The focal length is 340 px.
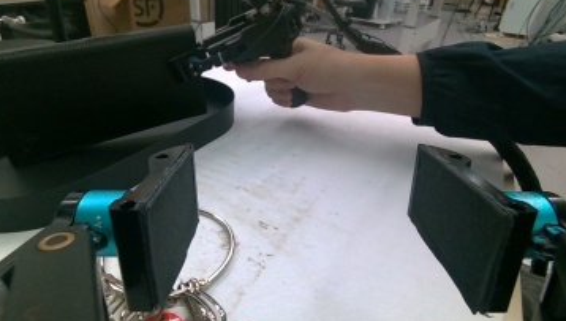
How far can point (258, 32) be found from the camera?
0.327 m

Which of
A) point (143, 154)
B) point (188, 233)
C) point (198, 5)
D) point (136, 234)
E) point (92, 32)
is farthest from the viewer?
point (92, 32)

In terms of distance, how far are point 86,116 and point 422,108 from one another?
0.324 meters

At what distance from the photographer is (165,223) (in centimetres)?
8.1

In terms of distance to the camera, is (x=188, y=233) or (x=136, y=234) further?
(x=188, y=233)

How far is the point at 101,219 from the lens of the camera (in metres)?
0.079

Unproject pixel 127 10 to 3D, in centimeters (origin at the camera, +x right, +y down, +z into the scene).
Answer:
(-108.3, -104.3, 235.3)

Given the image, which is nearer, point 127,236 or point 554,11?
point 127,236

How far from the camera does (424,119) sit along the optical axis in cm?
35.5

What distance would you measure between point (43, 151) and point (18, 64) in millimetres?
78

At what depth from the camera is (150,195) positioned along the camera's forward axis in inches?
2.98

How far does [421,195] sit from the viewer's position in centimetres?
10.8

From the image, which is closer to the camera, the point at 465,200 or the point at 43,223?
the point at 465,200

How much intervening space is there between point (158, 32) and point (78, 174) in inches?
5.81

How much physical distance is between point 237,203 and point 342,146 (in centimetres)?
15.0

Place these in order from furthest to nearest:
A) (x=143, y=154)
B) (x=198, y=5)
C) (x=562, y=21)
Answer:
(x=562, y=21) > (x=198, y=5) > (x=143, y=154)

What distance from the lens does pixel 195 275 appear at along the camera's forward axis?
0.710 ft

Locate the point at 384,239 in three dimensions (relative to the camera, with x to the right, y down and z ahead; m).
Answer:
(0.076, 0.059, 0.258)

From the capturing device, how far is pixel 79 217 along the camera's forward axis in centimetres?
7.9

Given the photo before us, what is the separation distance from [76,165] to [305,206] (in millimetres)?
214

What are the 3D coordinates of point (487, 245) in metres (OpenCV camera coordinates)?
(0.044, 0.018, 0.075)

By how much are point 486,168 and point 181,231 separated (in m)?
0.360

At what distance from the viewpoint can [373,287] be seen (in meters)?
0.219
